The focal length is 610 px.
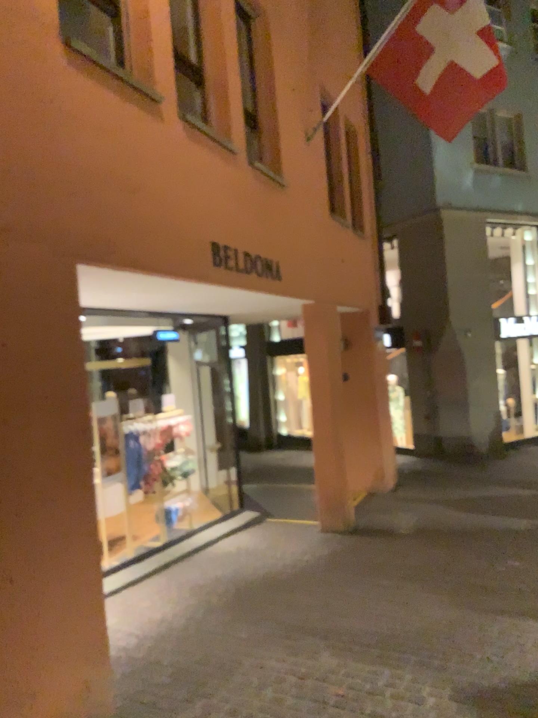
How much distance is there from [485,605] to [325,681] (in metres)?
1.62

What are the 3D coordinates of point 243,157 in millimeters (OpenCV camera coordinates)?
(-184, -1492, 4664)

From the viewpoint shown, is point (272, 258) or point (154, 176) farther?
point (272, 258)

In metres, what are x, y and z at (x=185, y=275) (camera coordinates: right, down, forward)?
(-0.50, -0.46, 3.69)

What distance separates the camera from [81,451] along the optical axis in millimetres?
2648

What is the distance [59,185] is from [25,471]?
4.03ft

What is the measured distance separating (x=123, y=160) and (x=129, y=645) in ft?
9.38

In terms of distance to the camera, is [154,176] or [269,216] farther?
[269,216]

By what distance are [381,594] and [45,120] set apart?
3.90 meters

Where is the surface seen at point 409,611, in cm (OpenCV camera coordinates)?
(99, 182, 424)

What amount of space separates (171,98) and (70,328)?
5.95 ft

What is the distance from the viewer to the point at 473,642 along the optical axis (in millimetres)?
3730

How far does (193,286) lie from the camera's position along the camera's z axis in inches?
157

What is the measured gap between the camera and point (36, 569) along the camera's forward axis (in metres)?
2.35

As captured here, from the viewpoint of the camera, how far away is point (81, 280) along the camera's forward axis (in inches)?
112

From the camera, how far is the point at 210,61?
4531 mm

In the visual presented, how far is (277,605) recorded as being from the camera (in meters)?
4.37

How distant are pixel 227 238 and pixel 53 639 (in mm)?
2687

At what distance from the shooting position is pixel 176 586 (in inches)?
189

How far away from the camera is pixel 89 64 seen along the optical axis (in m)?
2.92
